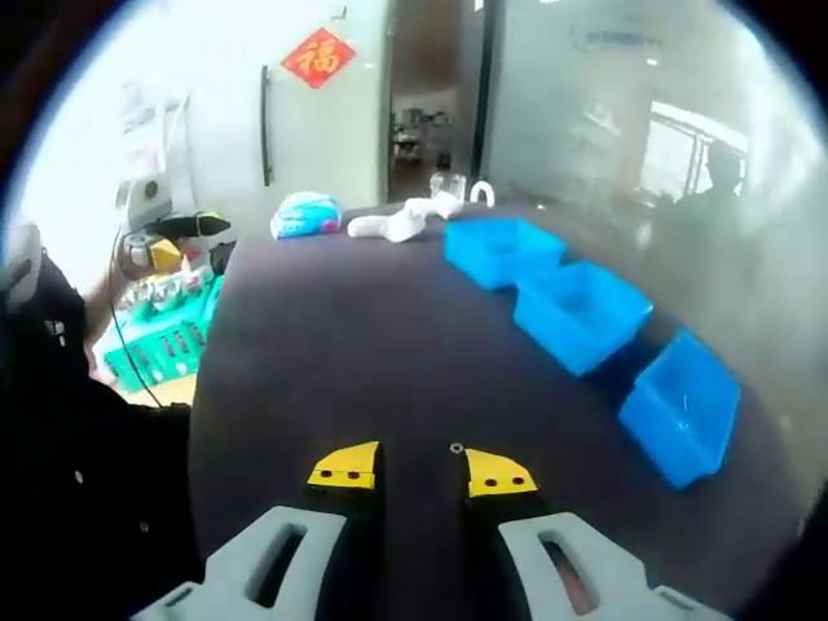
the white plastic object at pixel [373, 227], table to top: 3.0 cm
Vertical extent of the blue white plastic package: 7.0 cm
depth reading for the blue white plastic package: 45.7 cm
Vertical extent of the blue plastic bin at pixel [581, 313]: 4.8 cm
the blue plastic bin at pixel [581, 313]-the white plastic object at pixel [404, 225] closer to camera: the blue plastic bin
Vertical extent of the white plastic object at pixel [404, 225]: 4.2 cm
